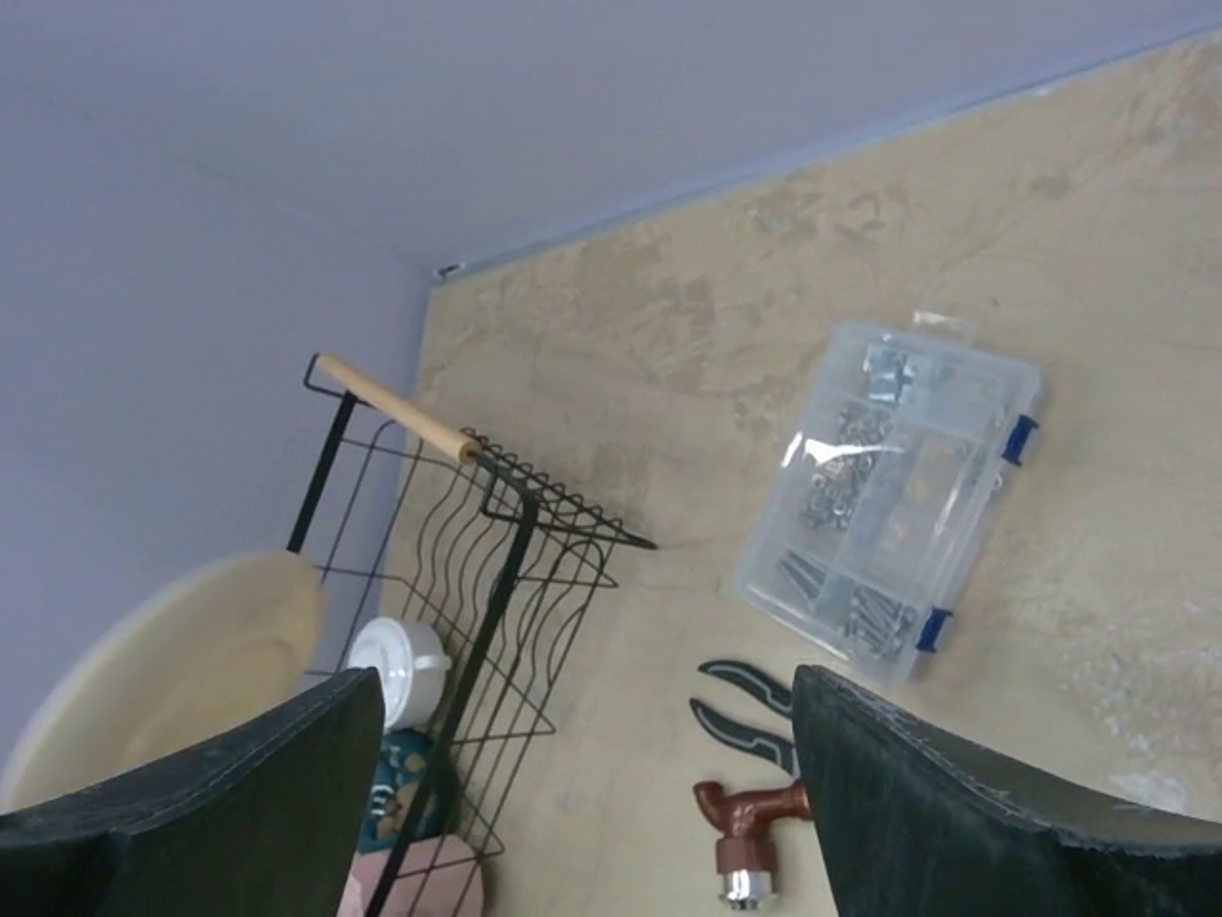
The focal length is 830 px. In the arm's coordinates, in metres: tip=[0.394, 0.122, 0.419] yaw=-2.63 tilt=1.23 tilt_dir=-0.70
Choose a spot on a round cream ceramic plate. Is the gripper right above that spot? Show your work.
Round cream ceramic plate: pixel (199, 660)
Where the gripper would land: (1146, 727)
Offset right in the picture ≈ -0.223 m
Offset up in the picture ≈ 0.024 m
Picture right, in the arm's axes = (cos(yaw), sin(yaw)) = (cos(-2.63), sin(-2.63)) = (-0.872, -0.490)
Picture up, in the arm's axes = (-sin(yaw), cos(yaw)) = (0.490, -0.872)
Move = offset right * picture right + offset up * picture up = -0.223 * (-0.872, -0.490) + 0.024 * (0.490, -0.872) = (0.206, 0.088) m
Goal = tip + move = (0.394, 0.122) + (0.206, 0.088) = (0.600, 0.210) m
Length of the move = sqrt(0.206^2 + 0.088^2) = 0.224 m
Lined up (within 0.02 m)? 0.224 >= 0.02, so no
